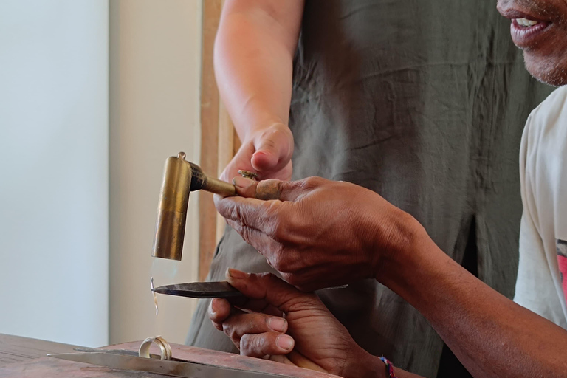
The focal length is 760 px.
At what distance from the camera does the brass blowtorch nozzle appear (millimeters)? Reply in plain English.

The estimated depth of the brass blowtorch nozzle from the camera is 533mm.

